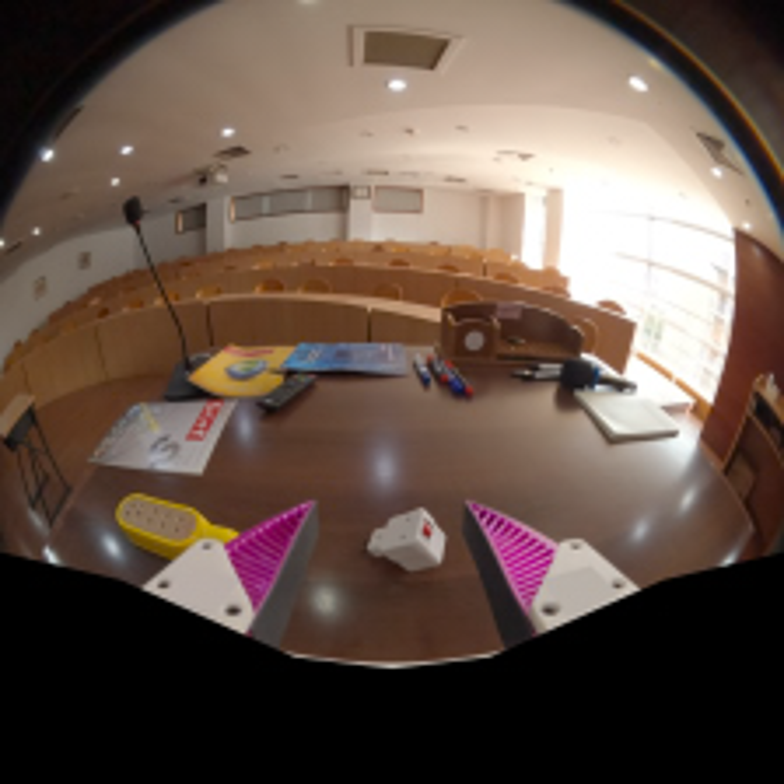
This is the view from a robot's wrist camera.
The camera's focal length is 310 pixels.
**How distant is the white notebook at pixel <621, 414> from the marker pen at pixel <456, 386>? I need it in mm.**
377 millimetres

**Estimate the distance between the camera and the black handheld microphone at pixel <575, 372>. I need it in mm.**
630 millimetres

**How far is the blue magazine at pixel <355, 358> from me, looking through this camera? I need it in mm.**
719 millimetres

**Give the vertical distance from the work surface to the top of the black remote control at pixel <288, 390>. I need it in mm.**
22 millimetres

